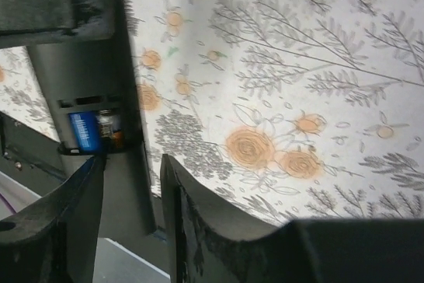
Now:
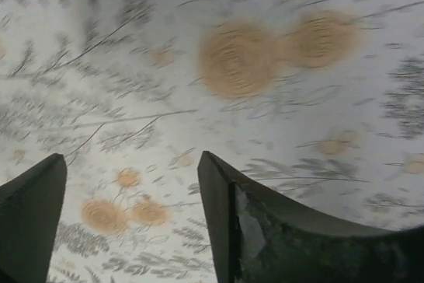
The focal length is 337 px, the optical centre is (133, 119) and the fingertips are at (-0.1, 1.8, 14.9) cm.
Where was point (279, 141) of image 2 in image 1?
out of view
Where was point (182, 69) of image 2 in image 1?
out of view
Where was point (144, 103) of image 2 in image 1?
[398, 62]
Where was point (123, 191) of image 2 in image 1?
[293, 134]
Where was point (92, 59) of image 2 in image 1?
out of view
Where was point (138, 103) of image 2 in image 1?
[391, 59]
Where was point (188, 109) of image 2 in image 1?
out of view
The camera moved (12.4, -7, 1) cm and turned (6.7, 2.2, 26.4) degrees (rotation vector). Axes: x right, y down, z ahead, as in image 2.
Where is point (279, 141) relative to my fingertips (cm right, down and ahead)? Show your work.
Match in image 1: out of view, so can't triangulate
Depth: about 20.6 cm
Right of the camera = (x - centre x) * depth / focal length = (279 - 133) * 20.6 / 337 = 8.9 cm
Down from the camera = (y - centre y) * depth / focal length = (141 - 119) * 20.6 / 337 = 1.3 cm
From the fingertips = (right, down, depth) - fingertips = (8.9, 1.3, 20.6) - (-0.1, 1.8, 14.9) = (9.0, -0.5, 5.7) cm
Between the fingers? no
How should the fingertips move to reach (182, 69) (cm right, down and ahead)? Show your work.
Match in image 1: out of view, so can't triangulate
Depth: about 19.5 cm
Right of the camera = (x - centre x) * depth / focal length = (182 - 133) * 19.5 / 337 = 2.8 cm
Down from the camera = (y - centre y) * depth / focal length = (69 - 119) * 19.5 / 337 = -2.9 cm
From the fingertips = (right, down, depth) - fingertips = (2.8, -2.9, 19.5) - (-0.1, 1.8, 14.9) = (2.9, -4.7, 4.6) cm
Between the fingers? no
